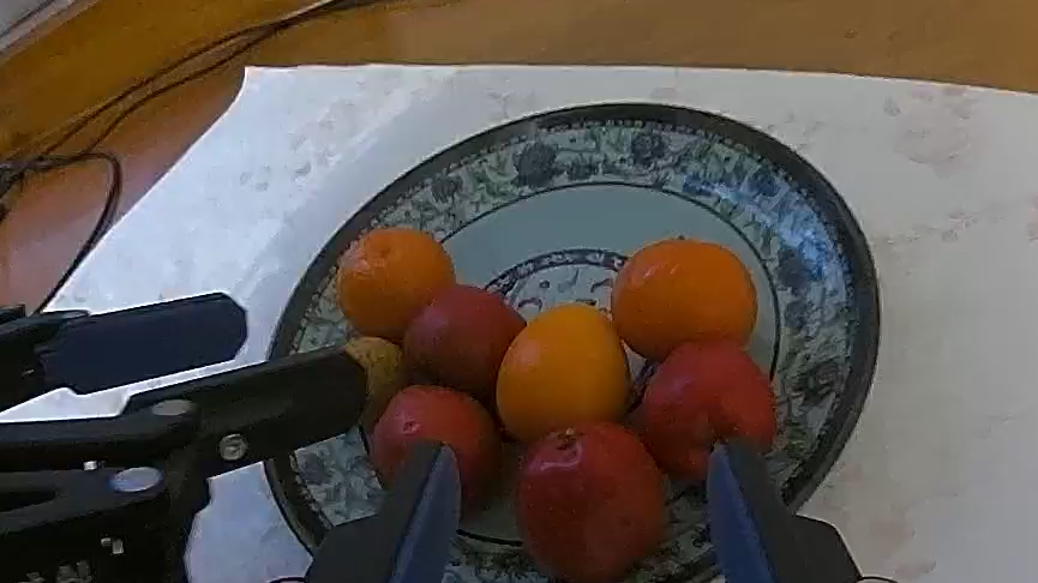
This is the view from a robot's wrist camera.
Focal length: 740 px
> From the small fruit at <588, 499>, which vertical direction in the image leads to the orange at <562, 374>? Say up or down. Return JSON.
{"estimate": "up"}
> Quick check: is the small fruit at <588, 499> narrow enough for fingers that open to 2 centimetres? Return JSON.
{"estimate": false}
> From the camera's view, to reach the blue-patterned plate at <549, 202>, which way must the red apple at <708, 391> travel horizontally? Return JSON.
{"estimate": "left"}
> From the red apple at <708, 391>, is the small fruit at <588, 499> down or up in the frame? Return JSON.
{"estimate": "down"}
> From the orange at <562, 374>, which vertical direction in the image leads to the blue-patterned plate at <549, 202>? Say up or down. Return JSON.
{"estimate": "up"}
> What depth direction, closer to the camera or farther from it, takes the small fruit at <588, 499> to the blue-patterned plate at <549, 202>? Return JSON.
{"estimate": "farther"}
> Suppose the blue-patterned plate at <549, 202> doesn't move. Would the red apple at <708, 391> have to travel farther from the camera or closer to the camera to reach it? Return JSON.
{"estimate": "farther"}
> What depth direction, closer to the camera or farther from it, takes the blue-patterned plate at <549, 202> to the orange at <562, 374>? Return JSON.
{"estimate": "closer"}
